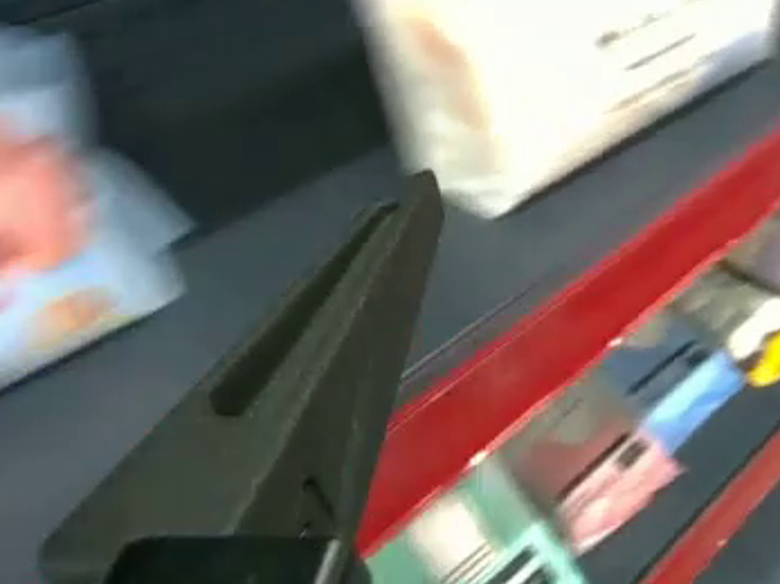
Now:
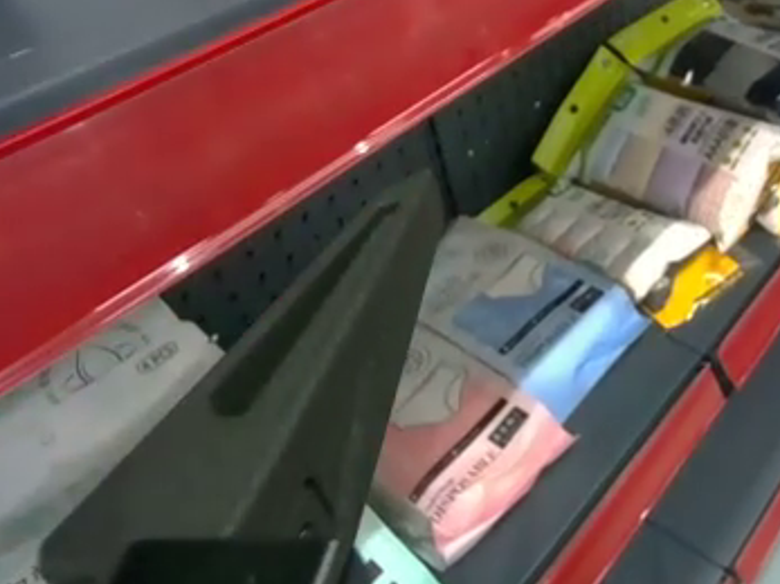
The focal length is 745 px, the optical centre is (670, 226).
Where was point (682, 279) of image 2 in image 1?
[774, 346]
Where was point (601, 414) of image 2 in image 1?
[702, 452]
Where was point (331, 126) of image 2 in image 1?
[611, 321]
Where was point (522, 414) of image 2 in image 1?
[643, 445]
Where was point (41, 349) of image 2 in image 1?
[481, 442]
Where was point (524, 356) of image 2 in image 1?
[647, 398]
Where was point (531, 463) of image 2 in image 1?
[646, 486]
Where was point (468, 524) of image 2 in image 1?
[596, 528]
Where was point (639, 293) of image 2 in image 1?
[739, 355]
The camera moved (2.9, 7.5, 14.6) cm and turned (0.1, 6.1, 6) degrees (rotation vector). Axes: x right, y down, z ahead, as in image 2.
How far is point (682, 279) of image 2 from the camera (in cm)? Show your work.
Match in image 1: (774, 346)
Lens distortion: small
Without the rotation = (774, 346) rotated by (-0.1, -6.1, -6) degrees = (706, 339)
Shift in y = 339 - 279 = 60 px
Pixels from centre = 339 - 226 = 113 px
Depth = (focal length · move down - pixels from centre · move ahead) / shift = (745 · 7.5 - 113 · 14.6) / 60 = (5587.5 - 1649.8) / 60 = 3937.7 / 60 = 65.6 cm
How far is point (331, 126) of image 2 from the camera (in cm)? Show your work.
Match in image 1: (611, 321)
Lens distortion: small
Without the rotation = (611, 321) rotated by (-0.1, -6.1, -6) degrees = (541, 334)
Shift in x = 541 - 331 = 210 px
Pixels from centre = 541 - 670 = -129 px
Depth = (focal length · move right - pixels from centre · move ahead) / shift = (745 · 2.9 - (-129) · 14.6) / 210 = (2160.5 - (-1883.4)) / 210 = 4043.9 / 210 = 19.3 cm
